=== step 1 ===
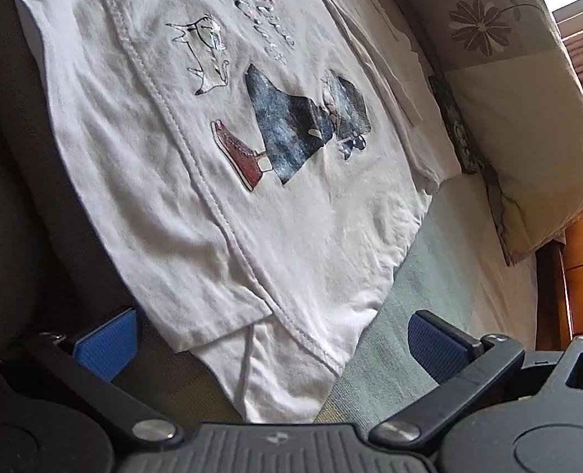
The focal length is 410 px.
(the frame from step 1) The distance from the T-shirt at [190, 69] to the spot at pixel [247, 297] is 5 inches.
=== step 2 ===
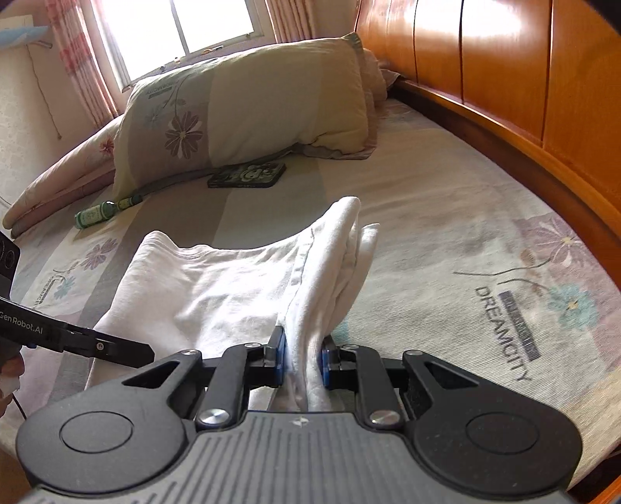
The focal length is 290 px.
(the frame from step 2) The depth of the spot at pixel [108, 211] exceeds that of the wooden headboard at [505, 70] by 13 inches.
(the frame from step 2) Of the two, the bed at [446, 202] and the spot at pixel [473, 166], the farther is the spot at pixel [473, 166].
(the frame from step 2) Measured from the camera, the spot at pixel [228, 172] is 23 inches away.
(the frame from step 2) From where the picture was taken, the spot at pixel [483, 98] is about 16 inches away.
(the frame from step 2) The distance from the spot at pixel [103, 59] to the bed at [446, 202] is 118 inches.
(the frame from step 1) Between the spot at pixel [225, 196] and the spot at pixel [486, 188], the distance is 23 inches.
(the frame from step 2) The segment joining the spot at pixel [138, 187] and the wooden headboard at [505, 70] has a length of 33 inches.
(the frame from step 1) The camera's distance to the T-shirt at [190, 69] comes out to 8 inches.
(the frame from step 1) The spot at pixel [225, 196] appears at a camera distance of 8 inches.
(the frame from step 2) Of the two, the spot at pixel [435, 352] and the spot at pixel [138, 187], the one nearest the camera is the spot at pixel [435, 352].
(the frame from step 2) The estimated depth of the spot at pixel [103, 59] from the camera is 65 inches.
